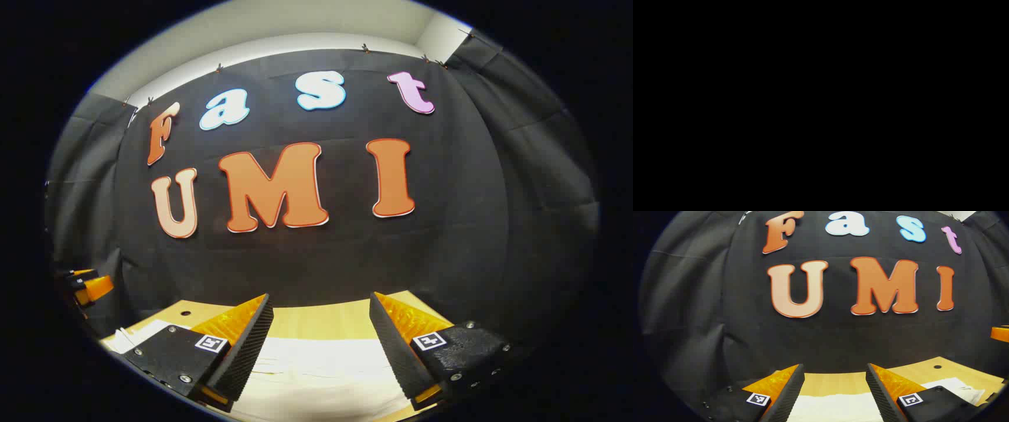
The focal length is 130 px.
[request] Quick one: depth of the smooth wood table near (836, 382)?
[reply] 585 millimeters.
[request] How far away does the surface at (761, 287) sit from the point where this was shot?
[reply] 684 millimeters.
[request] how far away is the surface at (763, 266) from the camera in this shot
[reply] 659 millimeters.
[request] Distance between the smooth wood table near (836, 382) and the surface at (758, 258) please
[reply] 883 millimeters.
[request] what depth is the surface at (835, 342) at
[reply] 667 millimeters.
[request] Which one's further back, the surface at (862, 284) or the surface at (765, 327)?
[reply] The surface at (765, 327).
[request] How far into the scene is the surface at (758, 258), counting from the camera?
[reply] 659 millimeters.
